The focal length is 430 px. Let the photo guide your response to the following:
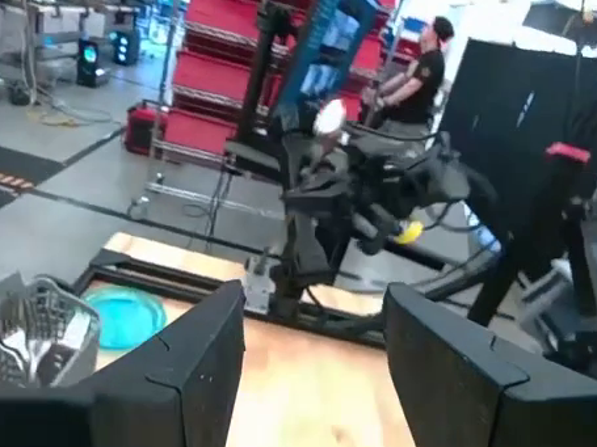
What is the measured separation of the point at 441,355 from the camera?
3.06 inches

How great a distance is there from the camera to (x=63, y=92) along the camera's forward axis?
14.188 ft

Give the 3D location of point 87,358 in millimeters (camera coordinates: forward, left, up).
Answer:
(485, 247, -158)

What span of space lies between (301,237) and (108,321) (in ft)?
1.18

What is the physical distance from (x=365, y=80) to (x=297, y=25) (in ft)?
4.23

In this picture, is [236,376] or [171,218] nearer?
[236,376]

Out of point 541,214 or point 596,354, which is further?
point 596,354

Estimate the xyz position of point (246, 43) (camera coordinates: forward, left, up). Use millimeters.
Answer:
(2414, 302, 1025)

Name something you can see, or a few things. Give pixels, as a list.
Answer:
- person (416, 70)

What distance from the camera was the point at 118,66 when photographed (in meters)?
5.28

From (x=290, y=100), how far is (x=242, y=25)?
1.42 meters

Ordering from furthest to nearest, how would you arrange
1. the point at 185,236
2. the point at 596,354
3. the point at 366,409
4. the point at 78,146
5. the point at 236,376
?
the point at 78,146 → the point at 185,236 → the point at 596,354 → the point at 366,409 → the point at 236,376

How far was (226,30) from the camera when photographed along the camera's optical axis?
238.6 cm

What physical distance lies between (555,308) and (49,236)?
8.073 feet

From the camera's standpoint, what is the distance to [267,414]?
63.0 cm

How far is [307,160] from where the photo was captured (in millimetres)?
612

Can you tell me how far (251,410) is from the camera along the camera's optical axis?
0.63 meters

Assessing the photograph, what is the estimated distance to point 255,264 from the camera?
0.96 meters
